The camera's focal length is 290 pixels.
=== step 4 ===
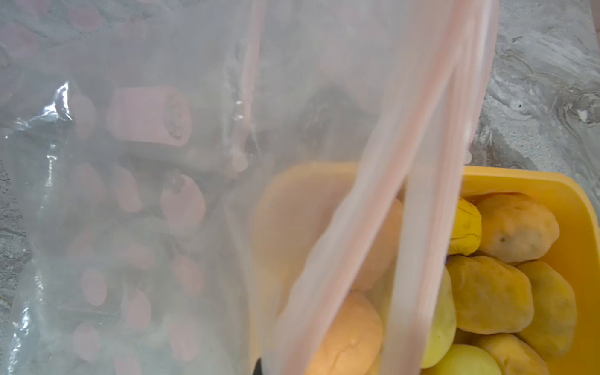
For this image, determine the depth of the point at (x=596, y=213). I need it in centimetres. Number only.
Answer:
42.9
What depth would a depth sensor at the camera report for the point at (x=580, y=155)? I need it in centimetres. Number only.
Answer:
43.5
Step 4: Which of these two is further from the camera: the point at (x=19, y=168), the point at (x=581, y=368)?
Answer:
point at (x=581, y=368)
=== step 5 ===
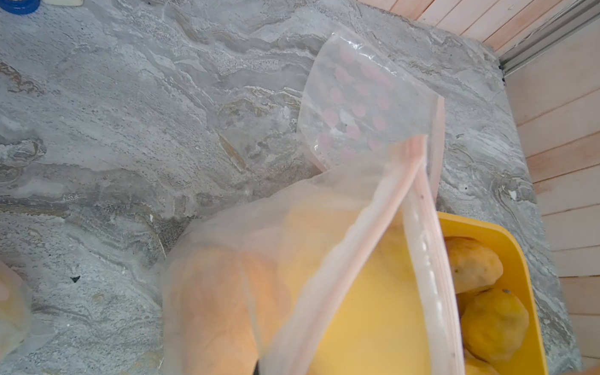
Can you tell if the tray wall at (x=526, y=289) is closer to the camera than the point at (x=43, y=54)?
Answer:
No
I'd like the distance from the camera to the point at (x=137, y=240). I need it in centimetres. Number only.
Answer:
25.8
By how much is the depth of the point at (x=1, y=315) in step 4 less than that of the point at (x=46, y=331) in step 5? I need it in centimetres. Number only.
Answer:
3.2
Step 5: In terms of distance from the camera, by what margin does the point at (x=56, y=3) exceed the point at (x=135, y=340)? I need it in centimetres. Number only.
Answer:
5.0
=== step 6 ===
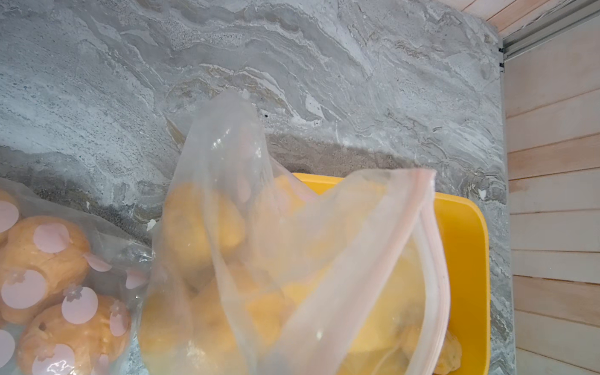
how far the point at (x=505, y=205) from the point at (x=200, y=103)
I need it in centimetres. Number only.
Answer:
55.8
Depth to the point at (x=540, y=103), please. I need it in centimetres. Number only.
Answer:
60.4
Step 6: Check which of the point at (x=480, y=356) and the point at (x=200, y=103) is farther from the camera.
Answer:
point at (x=480, y=356)
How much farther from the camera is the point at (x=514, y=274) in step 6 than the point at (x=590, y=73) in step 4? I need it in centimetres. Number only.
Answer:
13.8
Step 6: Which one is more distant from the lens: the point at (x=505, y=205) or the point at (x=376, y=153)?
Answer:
point at (x=505, y=205)
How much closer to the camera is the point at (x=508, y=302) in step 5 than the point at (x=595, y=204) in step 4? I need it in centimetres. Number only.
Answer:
7.4
